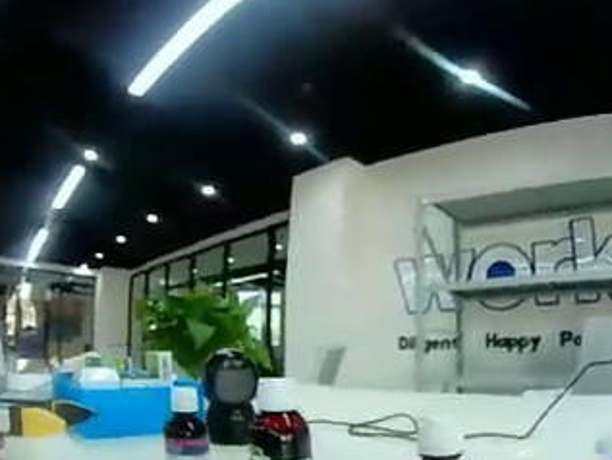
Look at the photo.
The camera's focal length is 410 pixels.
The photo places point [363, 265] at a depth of 351 cm.
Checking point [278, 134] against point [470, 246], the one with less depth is point [470, 246].
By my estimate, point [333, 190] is 369 cm from the camera.
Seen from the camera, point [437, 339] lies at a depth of 280 cm.
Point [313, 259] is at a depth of 365 cm.
